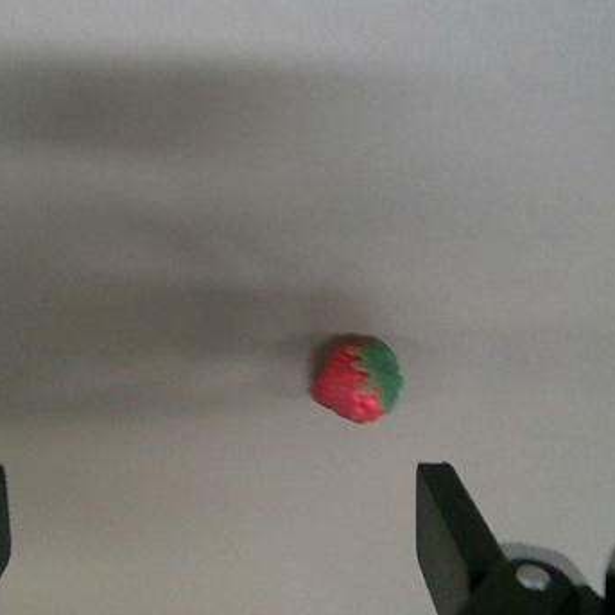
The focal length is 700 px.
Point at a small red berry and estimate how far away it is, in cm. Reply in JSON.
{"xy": [355, 381], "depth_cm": 26.9}
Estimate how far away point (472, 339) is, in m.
0.292
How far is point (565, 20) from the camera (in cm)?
25.1
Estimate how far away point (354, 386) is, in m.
0.269
